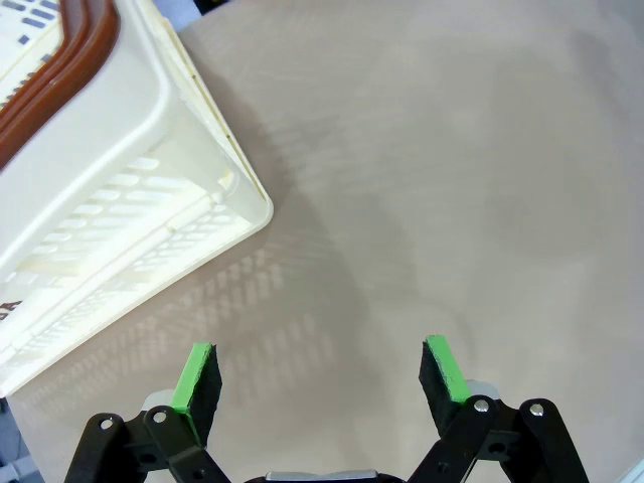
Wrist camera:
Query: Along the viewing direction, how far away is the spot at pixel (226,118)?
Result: 28.3 cm.
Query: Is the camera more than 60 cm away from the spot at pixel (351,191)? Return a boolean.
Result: False
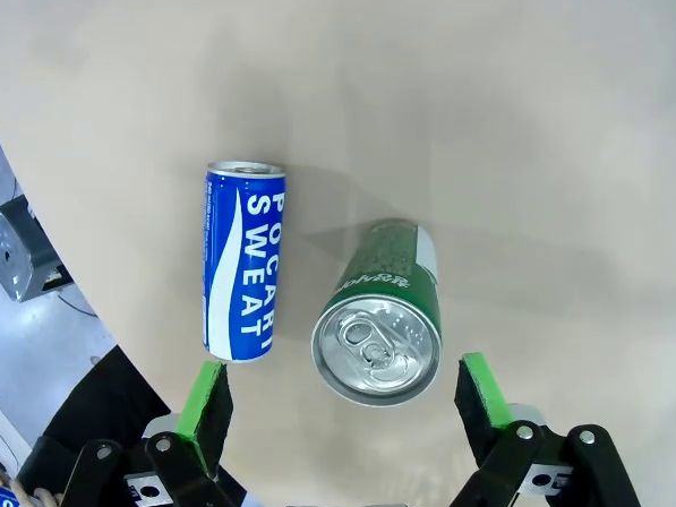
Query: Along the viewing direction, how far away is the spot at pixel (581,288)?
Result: 25.6 cm.
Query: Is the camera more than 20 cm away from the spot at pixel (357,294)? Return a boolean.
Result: False
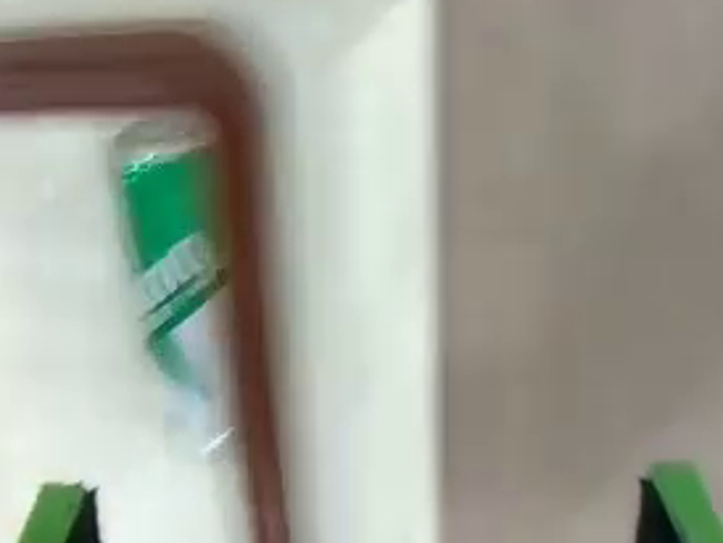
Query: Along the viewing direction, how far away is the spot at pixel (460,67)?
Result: 35.3 cm.
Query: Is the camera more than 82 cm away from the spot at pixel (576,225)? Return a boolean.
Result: False
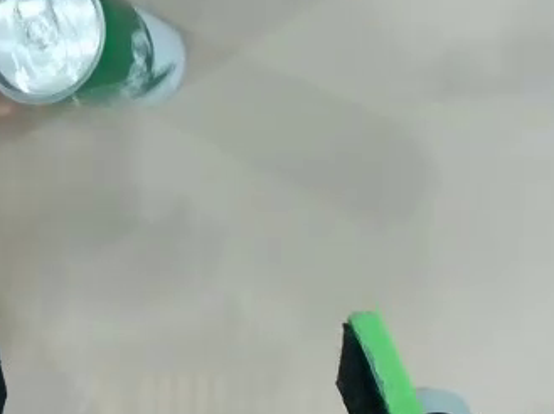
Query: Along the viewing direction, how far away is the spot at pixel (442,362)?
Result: 33.9 cm.
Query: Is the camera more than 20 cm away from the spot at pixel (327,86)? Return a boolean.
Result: True
